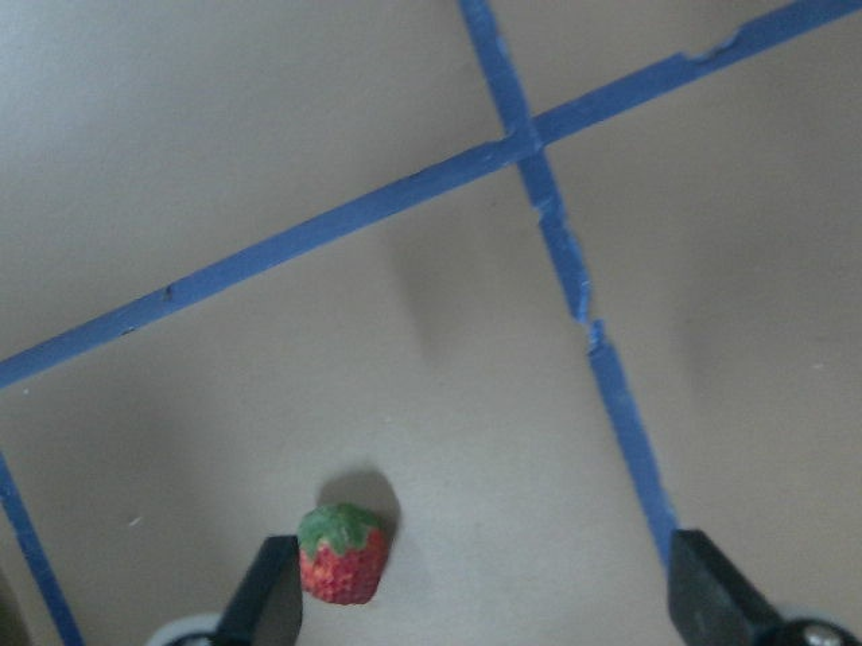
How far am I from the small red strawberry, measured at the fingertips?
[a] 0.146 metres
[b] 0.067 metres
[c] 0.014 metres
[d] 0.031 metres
b
